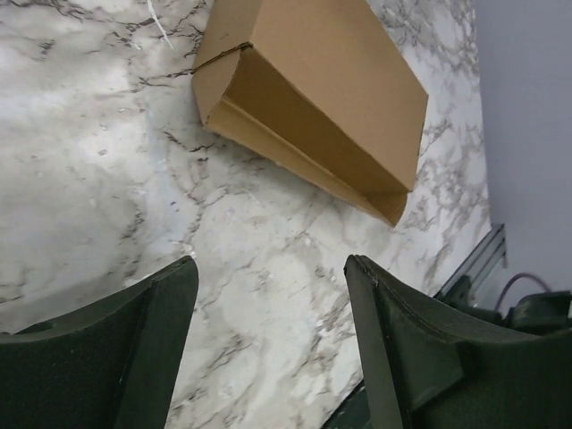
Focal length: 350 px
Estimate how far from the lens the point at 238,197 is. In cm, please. It's 22.0 cm away.
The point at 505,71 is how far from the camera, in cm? Roughly 58.0 cm from the viewpoint.
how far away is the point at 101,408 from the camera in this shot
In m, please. Estimated at 0.073 m.
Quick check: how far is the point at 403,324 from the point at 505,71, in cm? ~65.7 cm
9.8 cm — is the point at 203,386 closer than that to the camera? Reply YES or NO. NO.
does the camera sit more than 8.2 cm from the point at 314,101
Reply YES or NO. YES.
